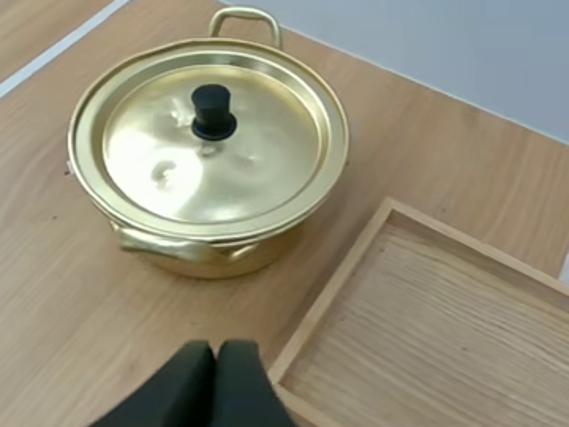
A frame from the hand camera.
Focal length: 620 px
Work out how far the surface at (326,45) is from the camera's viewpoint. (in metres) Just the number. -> 0.552
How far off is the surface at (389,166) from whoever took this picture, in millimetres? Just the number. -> 467
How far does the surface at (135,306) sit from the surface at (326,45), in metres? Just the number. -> 0.297
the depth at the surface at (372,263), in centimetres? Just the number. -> 40.3
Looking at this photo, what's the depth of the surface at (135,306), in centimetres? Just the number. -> 38.7
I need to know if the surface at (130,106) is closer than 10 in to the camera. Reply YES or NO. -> NO
